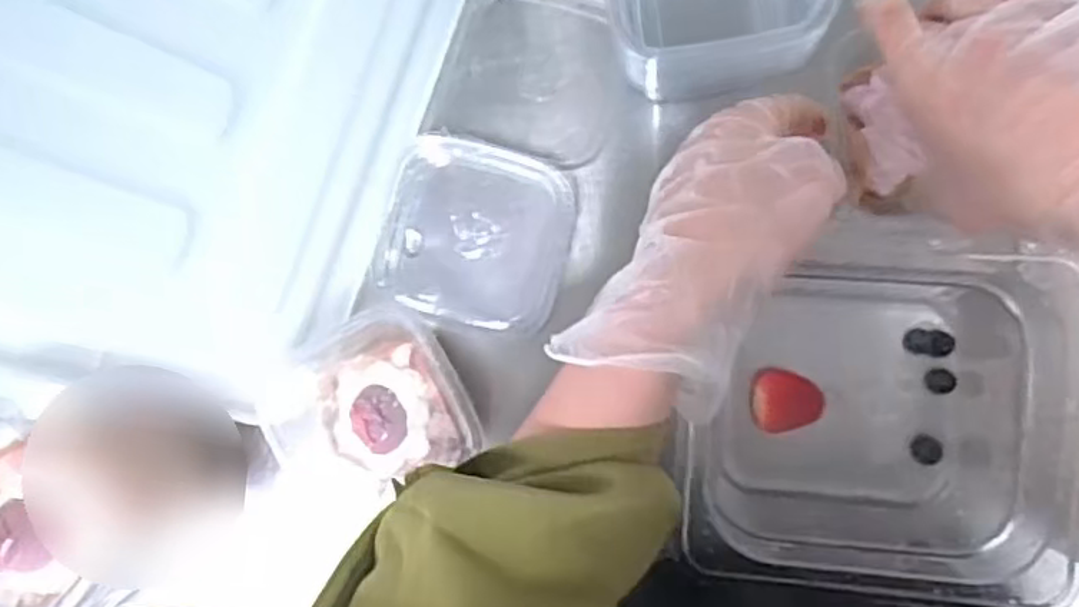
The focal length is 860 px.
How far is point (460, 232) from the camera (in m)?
0.479
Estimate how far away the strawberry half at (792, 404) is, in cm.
46.4
